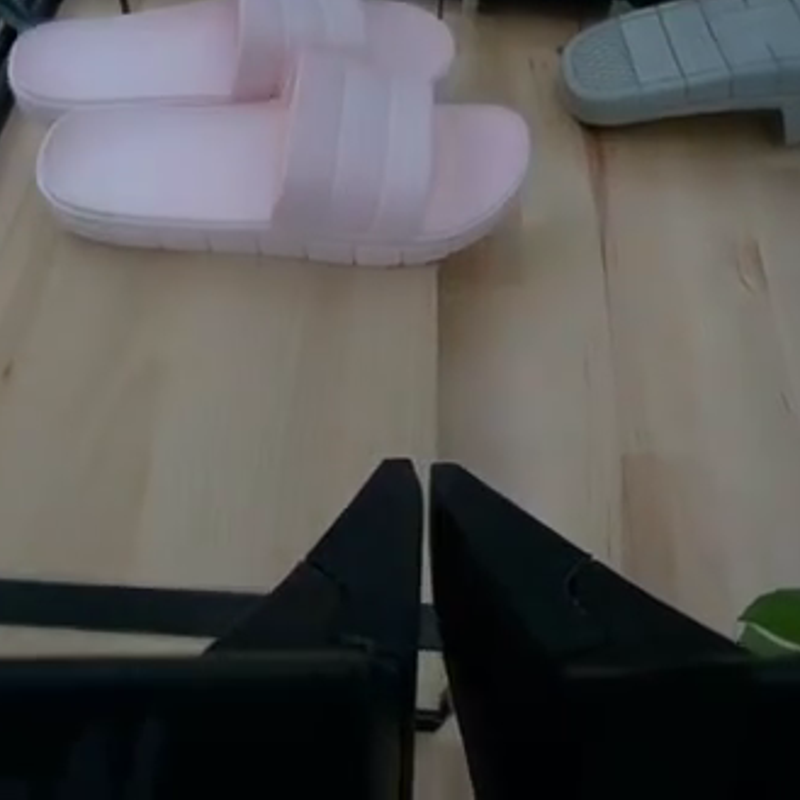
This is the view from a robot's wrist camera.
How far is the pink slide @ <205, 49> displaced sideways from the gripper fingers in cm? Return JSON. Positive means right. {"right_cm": -9.4}
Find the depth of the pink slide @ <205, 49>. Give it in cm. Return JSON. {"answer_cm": 43.8}
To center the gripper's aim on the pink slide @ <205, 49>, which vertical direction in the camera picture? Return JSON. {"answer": "up"}
